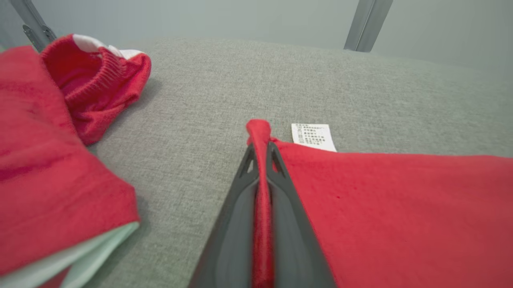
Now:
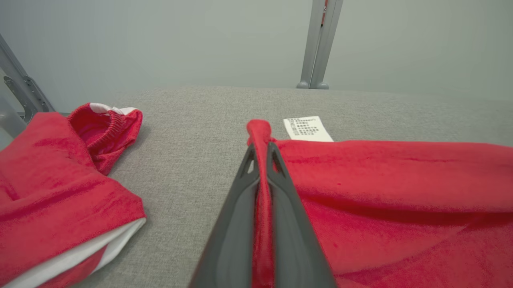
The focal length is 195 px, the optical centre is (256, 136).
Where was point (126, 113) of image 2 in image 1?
[127, 57]
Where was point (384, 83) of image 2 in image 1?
[448, 59]
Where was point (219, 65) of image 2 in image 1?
[249, 21]
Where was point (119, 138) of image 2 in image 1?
[116, 91]
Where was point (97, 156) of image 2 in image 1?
[82, 113]
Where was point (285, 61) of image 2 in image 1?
[330, 21]
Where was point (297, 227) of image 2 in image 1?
on the gripper
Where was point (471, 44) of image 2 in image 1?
out of view
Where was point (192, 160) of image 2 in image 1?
[215, 132]
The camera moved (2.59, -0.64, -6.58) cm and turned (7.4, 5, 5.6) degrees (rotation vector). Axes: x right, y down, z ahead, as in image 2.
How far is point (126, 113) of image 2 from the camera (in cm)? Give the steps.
In image 1: (127, 57)
Lens distortion: small
Corrected for the turn = (127, 57) rotated by (-7.4, -5, -5.6) degrees = (101, 95)
Disparity in x = 101 − 126 = -25 px
Pixels from centre = 101 − 256 = -155 px
Depth = (focal length × move right − pixels from centre × move ahead) / disparity = (195 × 2.59 − (-155) × (-6.58)) / (-25) = (505.05 − 1019.9) / (-25) = -514.85 / (-25) = 20.6 cm
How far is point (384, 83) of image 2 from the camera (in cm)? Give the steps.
In image 1: (448, 59)
Lens distortion: too large to triangulate
Depth by eye ≈ 61.7 cm
